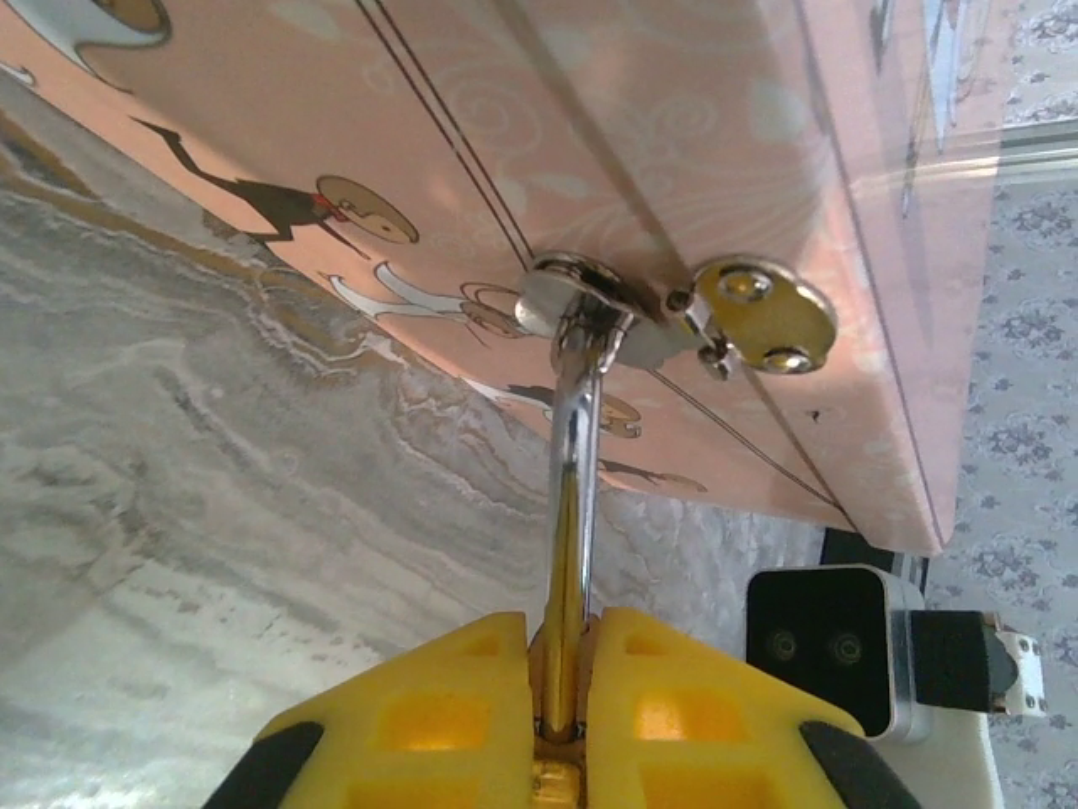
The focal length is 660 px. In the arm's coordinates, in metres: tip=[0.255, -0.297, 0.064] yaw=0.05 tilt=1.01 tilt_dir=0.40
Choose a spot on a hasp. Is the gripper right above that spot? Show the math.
Hasp: pixel (581, 310)
Going straight down, the gripper lands at: (335, 576)
Gap right in the image ≈ -0.005 m (measured in the arm's xy plane; from this camera angle, the point appears right of the landing spot)
Gap up in the image ≈ 0.048 m
Image right, in the arm's axes = (cos(yaw), sin(yaw)) = (cos(0.05), sin(0.05)) = (0.999, 0.050)
Image up, in the arm's axes = (-sin(yaw), cos(yaw)) = (-0.050, 0.999)
Move = gap right * image right + gap up * image up = -0.005 * (0.999, 0.050) + 0.048 * (-0.050, 0.999) = (-0.007, 0.048) m
New position = tip + move = (0.255, -0.297) + (-0.007, 0.048) = (0.248, -0.249) m
Distance to move = sqrt((-0.007)^2 + 0.048^2) = 0.049 m
Lined up (within 0.02 m)? 0.049 >= 0.02, so no
